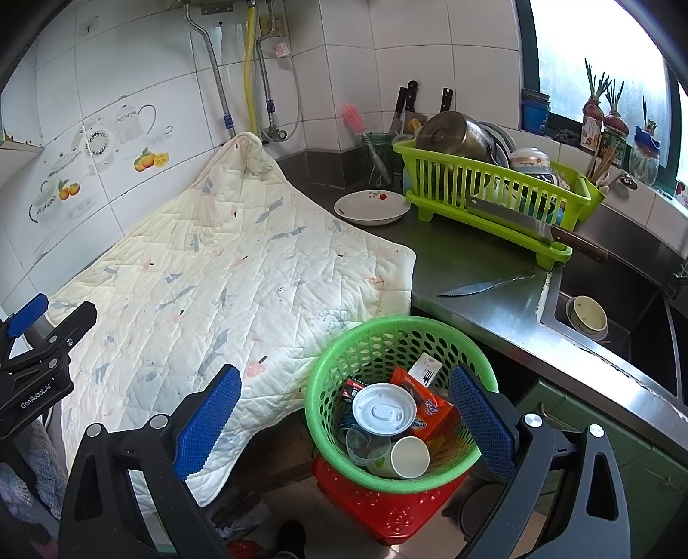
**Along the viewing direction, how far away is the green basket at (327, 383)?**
~0.386 m

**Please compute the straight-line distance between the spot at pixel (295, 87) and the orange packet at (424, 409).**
~0.927 m

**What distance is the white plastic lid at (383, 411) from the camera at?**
~0.366 m

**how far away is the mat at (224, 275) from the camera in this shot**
~0.501 m

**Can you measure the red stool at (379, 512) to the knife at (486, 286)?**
~0.476 m

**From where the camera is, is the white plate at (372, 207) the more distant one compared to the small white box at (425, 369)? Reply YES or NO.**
YES

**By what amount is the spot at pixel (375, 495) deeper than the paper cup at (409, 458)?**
~0.090 m

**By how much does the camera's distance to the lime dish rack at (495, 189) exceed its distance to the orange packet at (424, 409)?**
~0.066 m

